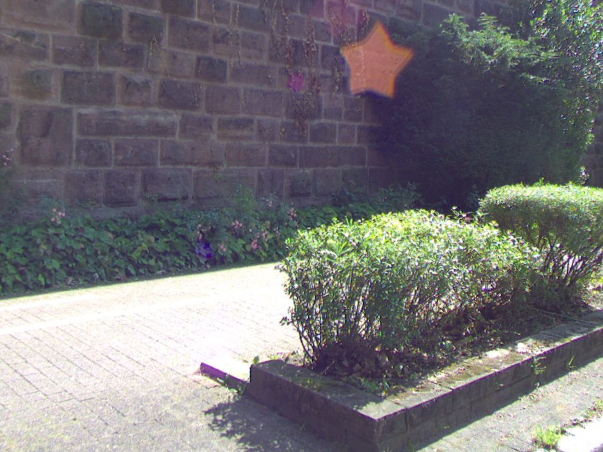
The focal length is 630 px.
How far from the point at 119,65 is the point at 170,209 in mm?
1918

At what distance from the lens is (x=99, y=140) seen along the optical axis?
755 cm

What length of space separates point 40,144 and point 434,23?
6945 mm

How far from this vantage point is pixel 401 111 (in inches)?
444

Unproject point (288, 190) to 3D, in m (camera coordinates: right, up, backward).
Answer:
(-0.21, 0.55, -10.01)

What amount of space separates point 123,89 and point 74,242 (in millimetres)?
2388

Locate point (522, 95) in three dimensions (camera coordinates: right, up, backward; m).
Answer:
(4.02, 2.31, -11.83)

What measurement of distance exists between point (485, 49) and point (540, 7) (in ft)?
8.06

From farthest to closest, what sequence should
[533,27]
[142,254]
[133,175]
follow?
[533,27] > [133,175] > [142,254]

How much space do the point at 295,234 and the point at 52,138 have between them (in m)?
3.20

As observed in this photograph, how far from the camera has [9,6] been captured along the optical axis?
6554 mm

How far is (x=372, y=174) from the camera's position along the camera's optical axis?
11.5 m

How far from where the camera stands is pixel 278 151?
9.78 meters

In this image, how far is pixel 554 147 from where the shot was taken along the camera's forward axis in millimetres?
12529

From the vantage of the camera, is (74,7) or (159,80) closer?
(74,7)

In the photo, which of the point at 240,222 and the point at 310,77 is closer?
the point at 240,222

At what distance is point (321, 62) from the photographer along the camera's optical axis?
33.8ft

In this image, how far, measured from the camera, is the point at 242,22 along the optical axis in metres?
8.99

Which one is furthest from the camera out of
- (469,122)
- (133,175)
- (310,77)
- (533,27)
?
(533,27)

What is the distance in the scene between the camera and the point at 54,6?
22.7 ft

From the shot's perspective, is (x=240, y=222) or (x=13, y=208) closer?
(x=13, y=208)

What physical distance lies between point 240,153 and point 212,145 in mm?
537

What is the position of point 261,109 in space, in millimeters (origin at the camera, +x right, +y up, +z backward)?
(-601, 1678, -9414)
